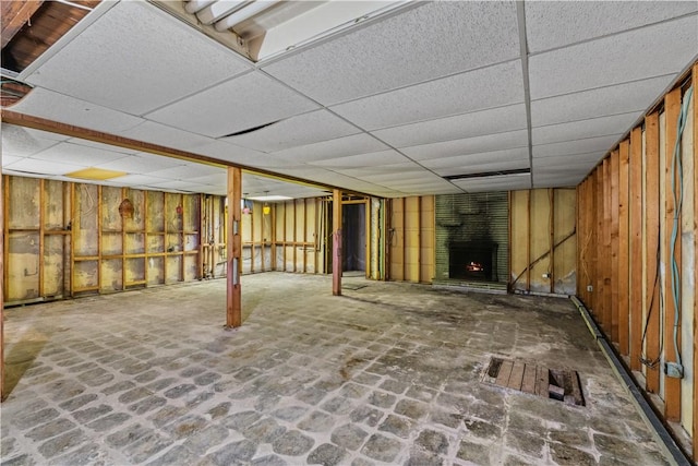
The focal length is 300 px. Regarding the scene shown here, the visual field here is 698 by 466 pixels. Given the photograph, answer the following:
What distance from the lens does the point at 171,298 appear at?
6.29 metres

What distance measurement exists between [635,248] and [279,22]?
11.5ft

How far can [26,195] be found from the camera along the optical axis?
575 cm

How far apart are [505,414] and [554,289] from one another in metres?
5.41

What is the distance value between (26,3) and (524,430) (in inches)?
144

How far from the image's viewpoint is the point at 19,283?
5645mm

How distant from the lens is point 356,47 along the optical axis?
5.24 feet

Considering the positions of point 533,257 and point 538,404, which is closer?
point 538,404

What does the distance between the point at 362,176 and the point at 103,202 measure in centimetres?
585

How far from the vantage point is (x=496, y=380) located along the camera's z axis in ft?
9.18

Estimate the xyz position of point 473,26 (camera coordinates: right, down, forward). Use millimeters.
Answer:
(595, -983, 1446)

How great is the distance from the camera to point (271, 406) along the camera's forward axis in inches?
93.4

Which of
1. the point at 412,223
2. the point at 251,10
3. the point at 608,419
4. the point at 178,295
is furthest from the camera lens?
the point at 412,223

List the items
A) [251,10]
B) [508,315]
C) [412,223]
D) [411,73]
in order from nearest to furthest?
[251,10], [411,73], [508,315], [412,223]

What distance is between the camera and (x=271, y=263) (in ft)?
35.3

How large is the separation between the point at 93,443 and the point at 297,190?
6.38 m

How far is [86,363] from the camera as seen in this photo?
3.13 metres

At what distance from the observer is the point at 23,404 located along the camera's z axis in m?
2.40

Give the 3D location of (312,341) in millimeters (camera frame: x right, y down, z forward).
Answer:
(-455, 1345, 3779)

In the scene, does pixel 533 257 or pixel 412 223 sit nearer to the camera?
pixel 533 257

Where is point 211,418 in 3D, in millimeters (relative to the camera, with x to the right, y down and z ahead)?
(-1010, 1357, 2221)

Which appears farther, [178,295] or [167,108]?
[178,295]

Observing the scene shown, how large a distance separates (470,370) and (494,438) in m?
1.00
